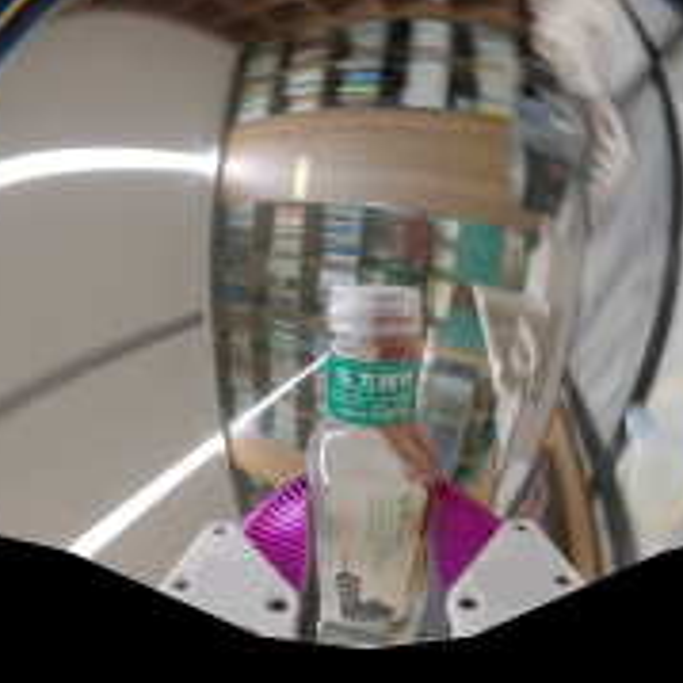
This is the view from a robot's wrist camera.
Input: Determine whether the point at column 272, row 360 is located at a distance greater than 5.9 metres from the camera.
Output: nope
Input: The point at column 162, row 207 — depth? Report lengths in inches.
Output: 92.6
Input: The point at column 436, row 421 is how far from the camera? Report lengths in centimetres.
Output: 247.6
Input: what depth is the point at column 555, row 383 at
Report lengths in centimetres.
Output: 64.9
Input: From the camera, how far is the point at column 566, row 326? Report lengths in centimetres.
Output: 62.6
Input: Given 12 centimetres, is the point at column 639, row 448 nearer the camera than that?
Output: nope
